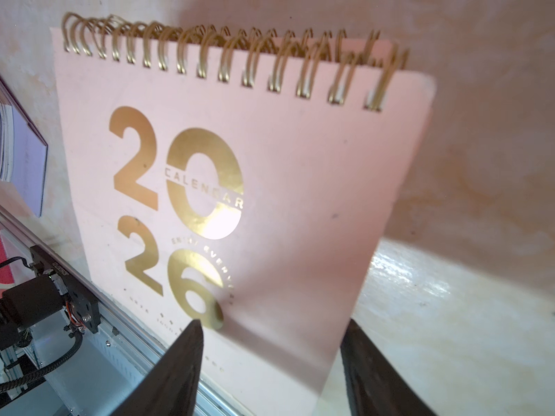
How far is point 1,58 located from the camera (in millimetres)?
278

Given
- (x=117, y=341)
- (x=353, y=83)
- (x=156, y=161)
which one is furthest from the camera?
(x=117, y=341)

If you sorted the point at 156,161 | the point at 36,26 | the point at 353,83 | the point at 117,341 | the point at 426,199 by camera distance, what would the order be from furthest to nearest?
the point at 117,341
the point at 36,26
the point at 426,199
the point at 156,161
the point at 353,83

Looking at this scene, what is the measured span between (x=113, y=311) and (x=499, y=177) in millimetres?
424

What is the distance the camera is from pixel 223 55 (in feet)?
0.21

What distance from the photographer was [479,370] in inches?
4.94

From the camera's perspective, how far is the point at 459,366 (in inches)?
5.10

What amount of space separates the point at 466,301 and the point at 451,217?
0.04 metres

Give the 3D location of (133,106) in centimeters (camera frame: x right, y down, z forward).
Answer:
(-5.6, -3.6, 8.6)

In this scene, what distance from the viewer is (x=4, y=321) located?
29.9 centimetres

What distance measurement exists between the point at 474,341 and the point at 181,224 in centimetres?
15.3

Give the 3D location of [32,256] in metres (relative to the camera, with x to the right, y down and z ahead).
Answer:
(-0.450, 0.083, 0.411)

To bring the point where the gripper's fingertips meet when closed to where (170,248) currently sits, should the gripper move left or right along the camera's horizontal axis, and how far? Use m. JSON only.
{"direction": "left", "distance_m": 0.047}

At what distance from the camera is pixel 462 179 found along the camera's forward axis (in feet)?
0.35

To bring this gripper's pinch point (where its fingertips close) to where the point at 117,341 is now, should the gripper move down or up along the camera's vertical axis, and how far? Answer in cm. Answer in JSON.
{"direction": "down", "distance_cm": 14.0}

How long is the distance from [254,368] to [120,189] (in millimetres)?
104

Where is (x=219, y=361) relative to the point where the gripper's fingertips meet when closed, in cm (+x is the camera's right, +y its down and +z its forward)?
(-2.8, 2.8, 3.0)

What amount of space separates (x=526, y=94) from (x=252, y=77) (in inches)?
4.08

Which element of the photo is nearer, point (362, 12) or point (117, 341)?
point (362, 12)

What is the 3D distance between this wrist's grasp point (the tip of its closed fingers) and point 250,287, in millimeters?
20

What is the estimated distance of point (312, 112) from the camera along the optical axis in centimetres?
6.1

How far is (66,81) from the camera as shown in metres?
0.10

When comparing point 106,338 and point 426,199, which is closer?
point 426,199

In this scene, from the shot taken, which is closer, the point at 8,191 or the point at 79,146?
the point at 79,146

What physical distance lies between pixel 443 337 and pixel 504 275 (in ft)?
0.14

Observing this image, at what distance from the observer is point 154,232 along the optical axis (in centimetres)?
10.9

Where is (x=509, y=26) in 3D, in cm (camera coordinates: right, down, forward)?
(8.4, -6.2, 8.7)
